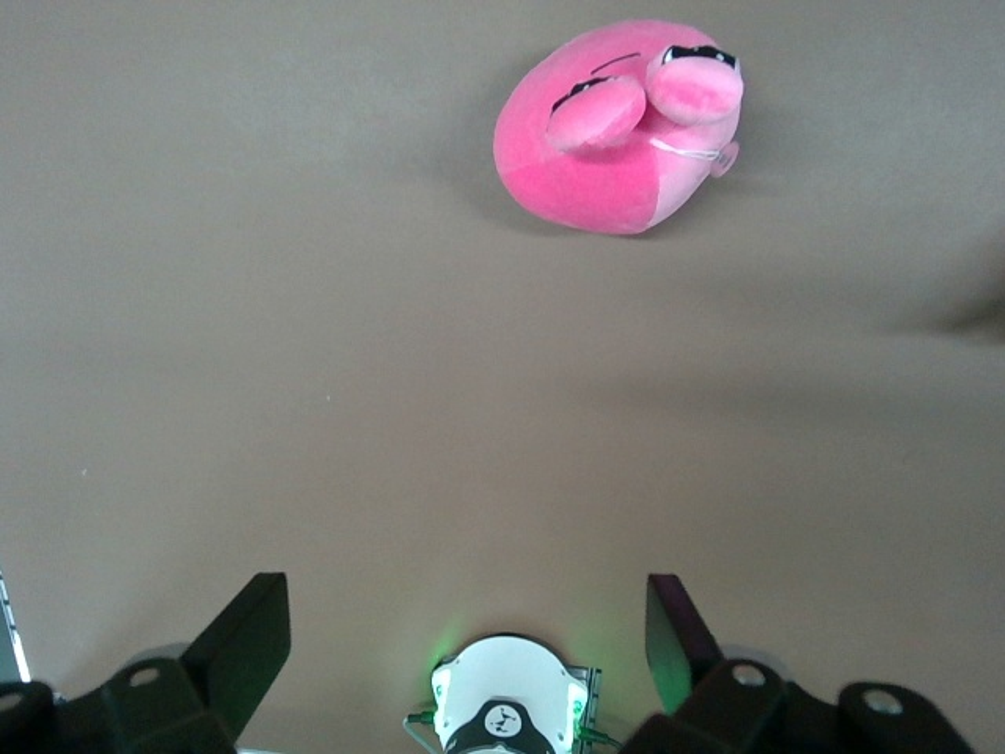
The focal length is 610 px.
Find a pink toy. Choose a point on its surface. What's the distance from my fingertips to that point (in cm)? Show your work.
Where the fingertips would meet: at (468, 613), depth ≈ 16.4 cm
Pink toy: at (613, 132), depth ≈ 34.6 cm
Ahead = object depth − fingertip depth = 34.6 − 16.4 = 18.2 cm
Right of the fingertips ≈ 7.1 cm
Down from the fingertips ≈ -20.5 cm
Distance = √(ahead² + right² + down²) = √(18.2² + 7.1² + (-20.5)²) = 28.3 cm
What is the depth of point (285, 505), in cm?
68.1
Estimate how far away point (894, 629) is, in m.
0.650
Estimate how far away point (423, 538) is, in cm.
67.5
